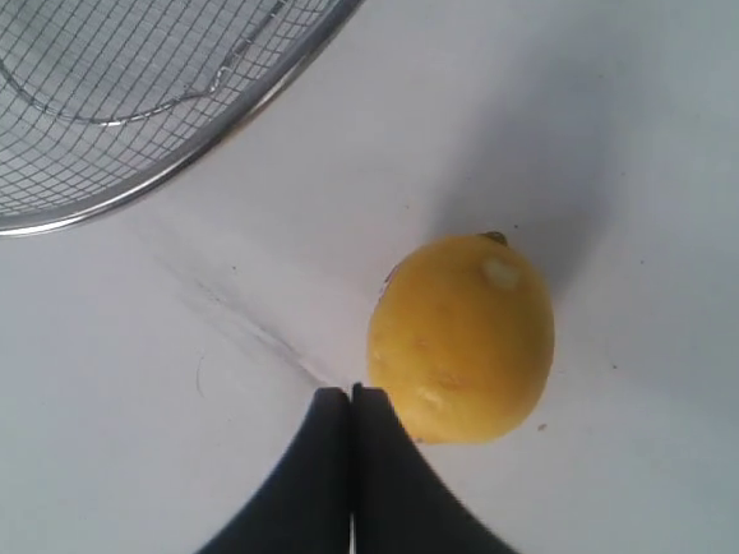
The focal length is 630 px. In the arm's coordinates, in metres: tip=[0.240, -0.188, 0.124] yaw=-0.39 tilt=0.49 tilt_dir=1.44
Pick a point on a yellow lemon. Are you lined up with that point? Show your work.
Yellow lemon: pixel (461, 337)
Going straight down, the gripper lands at: (386, 386)
Error right in the image ≈ 0.024 m
Error up in the image ≈ 0.017 m
Image right, in the arm's axes = (cos(yaw), sin(yaw)) = (cos(-0.39), sin(-0.39)) = (0.925, -0.380)
Image up, in the arm's axes = (-sin(yaw), cos(yaw)) = (0.380, 0.925)
Move = error right × image right + error up × image up = 0.024 × (0.925, -0.380) + 0.017 × (0.380, 0.925) = (0.029, 0.007) m
Target = tip + move = (0.240, -0.188) + (0.029, 0.007) = (0.269, -0.181) m
Distance to move = √(0.029² + 0.007²) = 0.030 m
Lined up (within 0.02 m)? 0.030 ≥ 0.02, so no
